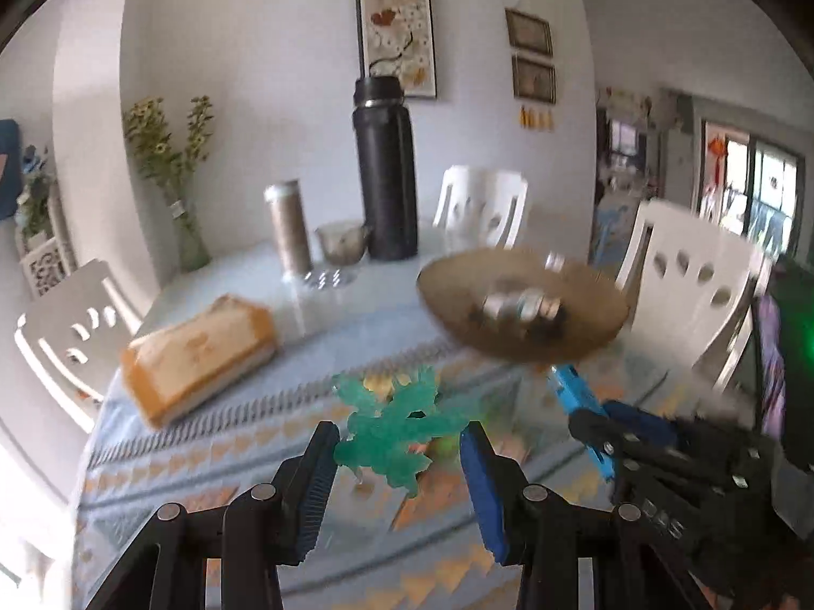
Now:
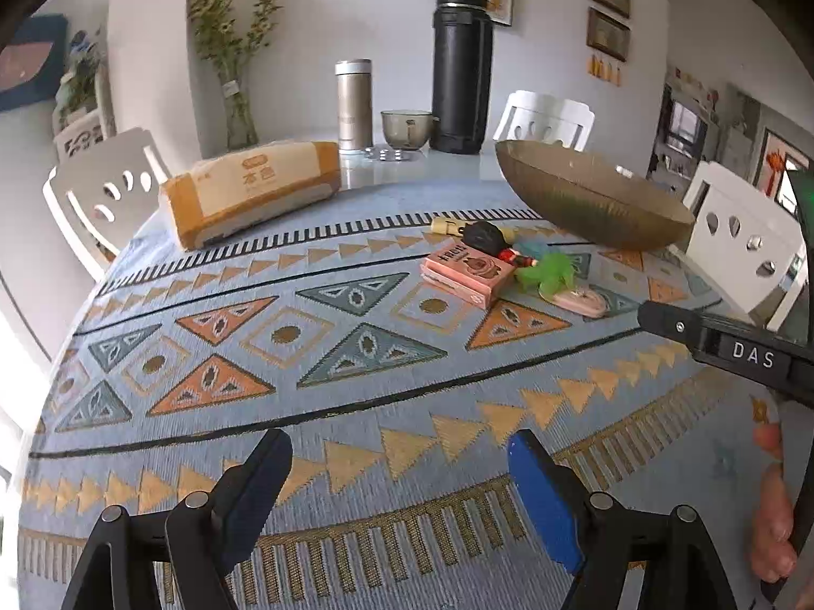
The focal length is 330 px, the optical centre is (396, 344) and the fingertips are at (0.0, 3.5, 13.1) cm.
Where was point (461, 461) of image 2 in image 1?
out of view
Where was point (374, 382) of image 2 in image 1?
[320, 566]
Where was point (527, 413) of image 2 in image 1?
[438, 582]
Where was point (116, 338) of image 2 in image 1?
[116, 518]
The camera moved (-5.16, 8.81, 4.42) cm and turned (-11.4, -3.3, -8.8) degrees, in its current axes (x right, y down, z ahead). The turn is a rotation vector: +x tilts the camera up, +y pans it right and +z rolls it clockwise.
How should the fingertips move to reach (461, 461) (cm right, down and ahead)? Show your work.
Match in image 1: out of view, so can't triangulate
Estimated depth ≈ 14.4 cm
Right of the camera ≈ 3.0 cm
Down from the camera ≈ 5.4 cm
Offset = (right, down, depth) − fingertips = (3.0, 5.4, 14.4) − (0.0, 3.5, 13.1) = (3.0, 1.9, 1.3) cm
Is that point where the fingertips would close? no
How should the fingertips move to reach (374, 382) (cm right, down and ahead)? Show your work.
Match in image 1: (320, 566)
Lens distortion: too large to triangulate
Estimated depth ≈ 17.7 cm
Right of the camera = (x − centre x) × depth ÷ focal length = (374 − 396) × 17.7 ÷ 330 = -1.2 cm
Down from the camera = (y − centre y) × depth ÷ focal length = (382 − 344) × 17.7 ÷ 330 = 2.0 cm
Offset = (right, down, depth) − fingertips = (-1.2, 2.0, 17.7) − (0.0, 3.5, 13.1) = (-1.2, -1.5, 4.6) cm
Is that point where the fingertips would close? no
